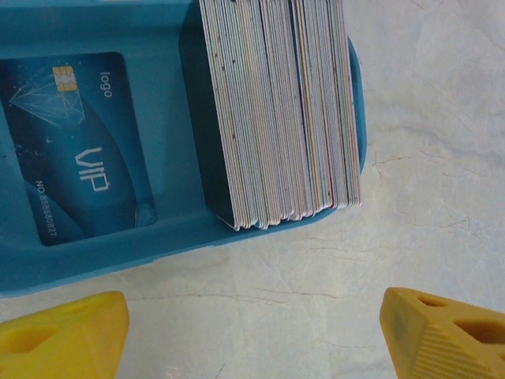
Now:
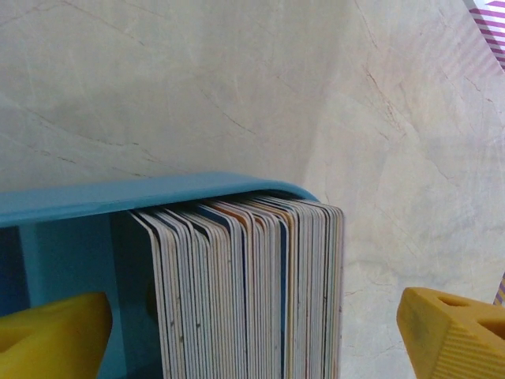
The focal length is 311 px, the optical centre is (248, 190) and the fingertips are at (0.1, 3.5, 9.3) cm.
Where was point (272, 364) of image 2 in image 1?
[293, 107]
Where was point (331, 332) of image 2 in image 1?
[344, 99]
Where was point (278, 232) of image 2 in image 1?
[286, 1]
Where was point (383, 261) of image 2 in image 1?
[431, 131]
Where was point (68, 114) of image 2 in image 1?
out of view
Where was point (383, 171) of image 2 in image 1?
[419, 40]
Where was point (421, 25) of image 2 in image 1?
out of view
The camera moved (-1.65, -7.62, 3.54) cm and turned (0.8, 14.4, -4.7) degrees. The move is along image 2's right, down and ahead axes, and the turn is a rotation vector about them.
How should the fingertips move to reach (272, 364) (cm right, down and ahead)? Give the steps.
Same point in image 1: (293, 107)
Lens distortion: small
Without the rotation = (293, 107) rotated by (-0.8, -14.4, 4.7) degrees = (221, 113)
Disparity in y = 113 - 364 = -251 px
Pixels from centre = 113 - 190 = -77 px
Depth = (focal length * move down - pixels from centre * move ahead) / disparity = (311 * (-7.62) - (-77) * 3.54) / (-251) = (-2369.82 - (-272.58)) / (-251) = -2097.24 / (-251) = 8.4 cm
Right of the camera = (x - centre x) * depth / focal length = (272 - 248) * 8.4 / 311 = 0.6 cm
Down from the camera = (y - centre y) * depth / focal length = (364 - 190) * 8.4 / 311 = 4.7 cm
Offset = (right, down, depth) - fingertips = (0.6, 4.7, 8.4) - (0.1, 3.5, 9.3) = (0.5, 1.2, -0.9) cm
Between the fingers? yes
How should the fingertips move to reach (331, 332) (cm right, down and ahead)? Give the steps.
Same point in image 1: (344, 99)
Lens distortion: small
Without the rotation = (344, 99) rotated by (-0.8, -14.4, 4.7) degrees = (269, 112)
Disparity in y = 112 - 332 = -220 px
Pixels from centre = 112 - 190 = -78 px
Depth = (focal length * move down - pixels from centre * move ahead) / disparity = (311 * (-7.62) - (-78) * 3.54) / (-220) = (-2369.82 - (-276.12)) / (-220) = -2093.7 / (-220) = 9.5 cm
Right of the camera = (x - centre x) * depth / focal length = (331 - 248) * 9.5 / 311 = 2.5 cm
Down from the camera = (y - centre y) * depth / focal length = (332 - 190) * 9.5 / 311 = 4.3 cm
Offset = (right, down, depth) - fingertips = (2.5, 4.3, 9.5) - (0.1, 3.5, 9.3) = (2.4, 0.8, 0.2) cm
Between the fingers? maybe
